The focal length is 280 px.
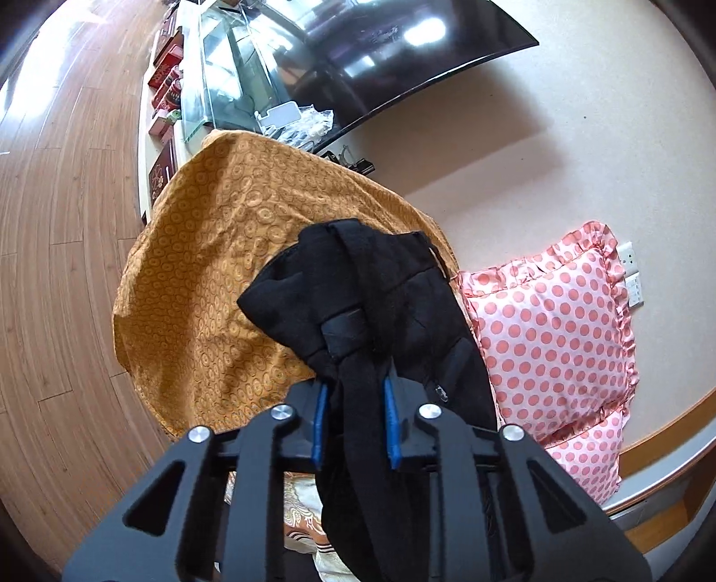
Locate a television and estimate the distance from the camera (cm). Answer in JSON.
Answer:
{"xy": [381, 58], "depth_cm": 52.5}

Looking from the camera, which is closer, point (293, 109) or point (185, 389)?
point (185, 389)

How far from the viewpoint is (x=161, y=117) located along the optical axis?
27.06 inches

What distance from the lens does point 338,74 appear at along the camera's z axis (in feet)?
1.924

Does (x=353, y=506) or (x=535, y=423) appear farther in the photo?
(x=535, y=423)

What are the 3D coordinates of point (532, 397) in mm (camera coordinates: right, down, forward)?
(401, 241, 505)

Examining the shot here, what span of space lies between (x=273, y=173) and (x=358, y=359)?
0.416 feet

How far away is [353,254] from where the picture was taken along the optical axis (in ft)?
0.352

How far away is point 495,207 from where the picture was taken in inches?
24.66

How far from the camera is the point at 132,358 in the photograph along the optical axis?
0.278m

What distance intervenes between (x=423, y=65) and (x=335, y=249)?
0.676 metres

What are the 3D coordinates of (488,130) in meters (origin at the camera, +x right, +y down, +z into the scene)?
(0.358, -0.445, 0.595)

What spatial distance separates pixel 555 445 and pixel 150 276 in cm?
93.1

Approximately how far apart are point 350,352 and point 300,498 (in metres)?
0.151

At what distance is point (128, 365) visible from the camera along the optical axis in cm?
29.4

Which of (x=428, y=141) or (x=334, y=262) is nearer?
(x=334, y=262)

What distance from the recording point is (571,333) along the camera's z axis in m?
0.484

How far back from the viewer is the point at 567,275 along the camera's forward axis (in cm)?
50.1

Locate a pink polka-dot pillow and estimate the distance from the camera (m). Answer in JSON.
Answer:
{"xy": [555, 331], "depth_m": 0.495}
